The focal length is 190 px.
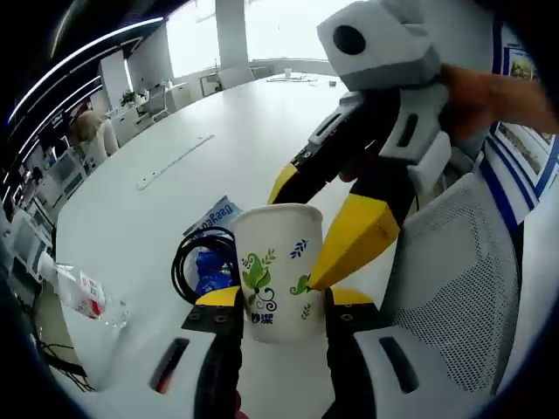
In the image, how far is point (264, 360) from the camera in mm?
160

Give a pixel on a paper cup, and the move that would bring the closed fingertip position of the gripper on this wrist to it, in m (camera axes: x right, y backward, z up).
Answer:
(278, 271), offset (-0.001, 0.032, 0.018)

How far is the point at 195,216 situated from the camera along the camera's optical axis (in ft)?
1.02

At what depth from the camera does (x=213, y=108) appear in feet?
2.56

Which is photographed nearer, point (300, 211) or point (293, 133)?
point (300, 211)

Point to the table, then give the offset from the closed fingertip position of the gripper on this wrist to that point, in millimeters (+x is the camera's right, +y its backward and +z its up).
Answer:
[201,122], offset (-347, -527, 406)

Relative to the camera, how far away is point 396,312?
0.18m

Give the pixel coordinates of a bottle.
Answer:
(84, 295)

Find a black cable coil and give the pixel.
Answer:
[203, 257]

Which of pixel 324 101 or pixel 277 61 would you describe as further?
pixel 277 61

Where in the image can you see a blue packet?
[220,213]

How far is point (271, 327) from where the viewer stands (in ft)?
0.28

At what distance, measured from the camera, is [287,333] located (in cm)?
8.3

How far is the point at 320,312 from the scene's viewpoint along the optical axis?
0.10 metres

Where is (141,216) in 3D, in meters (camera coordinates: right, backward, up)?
(-0.317, -0.316, -0.020)

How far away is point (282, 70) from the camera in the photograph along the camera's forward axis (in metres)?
2.12

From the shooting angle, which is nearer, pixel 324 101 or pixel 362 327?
pixel 362 327

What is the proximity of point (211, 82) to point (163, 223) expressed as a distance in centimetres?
320.2

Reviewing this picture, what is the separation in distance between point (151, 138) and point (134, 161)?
0.20 m

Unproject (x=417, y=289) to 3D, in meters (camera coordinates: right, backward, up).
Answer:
(0.190, -0.196, -0.117)

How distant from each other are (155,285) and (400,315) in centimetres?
36.3

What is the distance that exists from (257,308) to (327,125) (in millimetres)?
136
